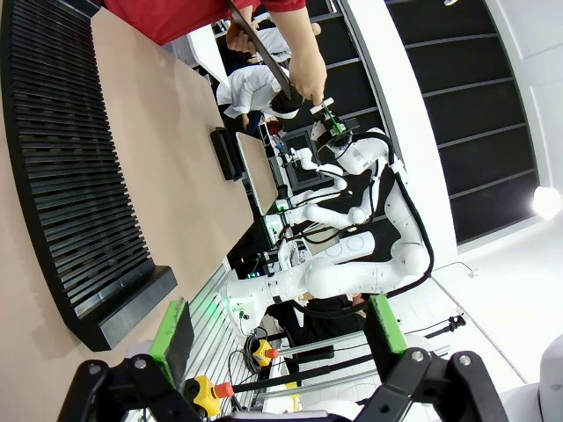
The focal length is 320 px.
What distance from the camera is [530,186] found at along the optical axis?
15.544ft

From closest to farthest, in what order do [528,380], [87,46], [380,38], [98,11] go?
[87,46]
[98,11]
[528,380]
[380,38]

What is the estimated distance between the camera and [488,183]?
4816mm

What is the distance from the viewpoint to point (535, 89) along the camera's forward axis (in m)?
3.852

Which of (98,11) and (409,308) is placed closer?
(98,11)

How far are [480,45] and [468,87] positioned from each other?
89.0 centimetres

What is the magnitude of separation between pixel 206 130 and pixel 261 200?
1312 mm

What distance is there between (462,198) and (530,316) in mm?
2598

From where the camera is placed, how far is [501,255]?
14.311 feet

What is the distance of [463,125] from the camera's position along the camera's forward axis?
462.9 cm

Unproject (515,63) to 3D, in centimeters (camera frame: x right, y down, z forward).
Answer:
(415.6, -270.5, 409.5)

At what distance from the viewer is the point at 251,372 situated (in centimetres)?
107.0

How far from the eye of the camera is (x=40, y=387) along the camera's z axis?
0.190m

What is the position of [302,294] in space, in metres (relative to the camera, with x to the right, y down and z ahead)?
(0.074, 0.277, 1.103)

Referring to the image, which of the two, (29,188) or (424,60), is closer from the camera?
(29,188)

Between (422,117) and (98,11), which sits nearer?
(98,11)

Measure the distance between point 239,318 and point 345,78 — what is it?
15.189 ft

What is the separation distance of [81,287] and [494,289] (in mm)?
4780

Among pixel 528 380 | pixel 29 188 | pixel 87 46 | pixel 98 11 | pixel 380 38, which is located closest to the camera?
pixel 29 188

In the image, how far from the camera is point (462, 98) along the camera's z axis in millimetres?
4512

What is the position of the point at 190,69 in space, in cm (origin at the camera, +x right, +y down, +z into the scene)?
(-29.0, -46.7, 91.9)

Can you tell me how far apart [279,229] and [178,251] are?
1760 millimetres

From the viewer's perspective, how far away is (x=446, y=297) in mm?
4128
